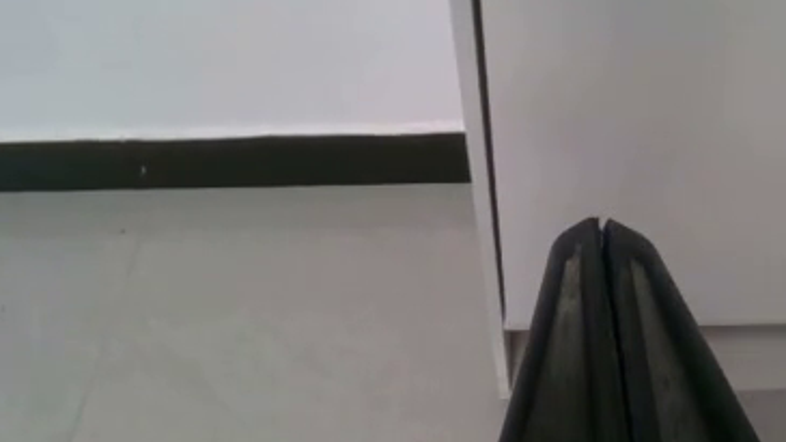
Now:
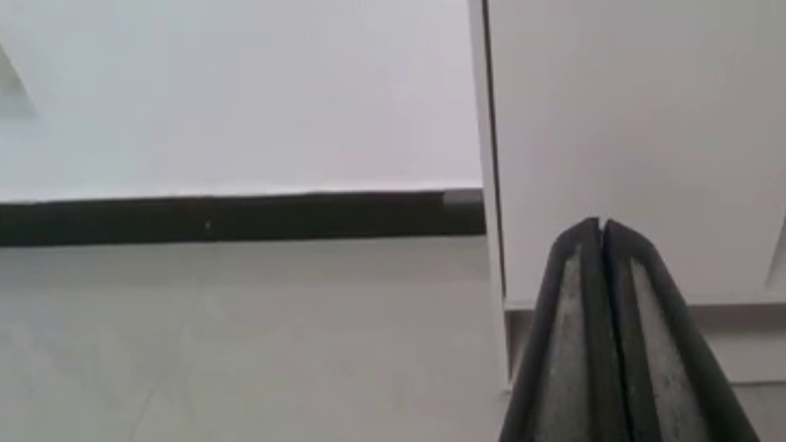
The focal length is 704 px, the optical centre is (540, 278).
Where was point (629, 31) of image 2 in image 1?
[699, 12]
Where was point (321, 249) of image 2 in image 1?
[283, 202]
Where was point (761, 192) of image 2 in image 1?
out of view
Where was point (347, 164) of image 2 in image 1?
[307, 103]
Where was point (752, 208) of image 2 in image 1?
out of view
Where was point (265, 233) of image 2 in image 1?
[214, 182]
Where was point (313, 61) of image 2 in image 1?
out of view
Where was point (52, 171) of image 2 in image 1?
out of view
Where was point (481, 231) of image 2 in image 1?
[475, 182]
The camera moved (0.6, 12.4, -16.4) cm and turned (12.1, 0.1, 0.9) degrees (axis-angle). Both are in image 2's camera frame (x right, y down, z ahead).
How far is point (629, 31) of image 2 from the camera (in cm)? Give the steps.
In image 1: (699, 12)
Lens distortion: small
With the camera's turn undone = (699, 12) rotated by (-12.1, -0.1, -0.9) degrees = (686, 169)
Disparity in y = 169 - 31 = 138 px
Pixels from centre = 169 - 278 = -109 px
Depth = (focal length * move down - pixels from centre * move ahead) / disparity = (704 * 12.4 - (-109) * (-16.4)) / 138 = (8729.6 - 1787.6) / 138 = 6942 / 138 = 50.3 cm
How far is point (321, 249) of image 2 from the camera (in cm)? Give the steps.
In image 1: (283, 202)
Lens distortion: small
With the camera's turn undone = (283, 202) rotated by (-12.1, -0.1, -0.9) degrees = (282, 355)
Disparity in y = 355 - 249 = 106 px
Pixels from centre = 355 - 278 = 77 px
Depth = (focal length * move down - pixels from centre * move ahead) / disparity = (704 * 12.4 - 77 * (-16.4)) / 106 = (8729.6 - (-1262.8)) / 106 = 9992.4 / 106 = 94.3 cm
